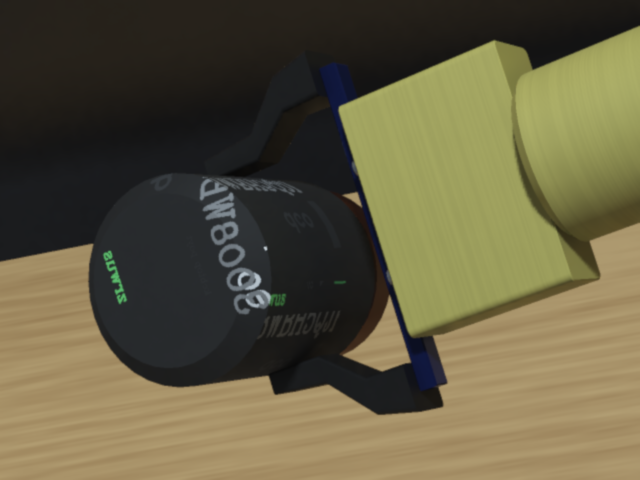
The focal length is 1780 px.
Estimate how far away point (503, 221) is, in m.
0.50
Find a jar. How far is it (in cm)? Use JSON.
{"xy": [232, 277], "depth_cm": 50.2}
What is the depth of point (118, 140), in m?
1.04
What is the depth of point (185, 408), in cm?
92.3
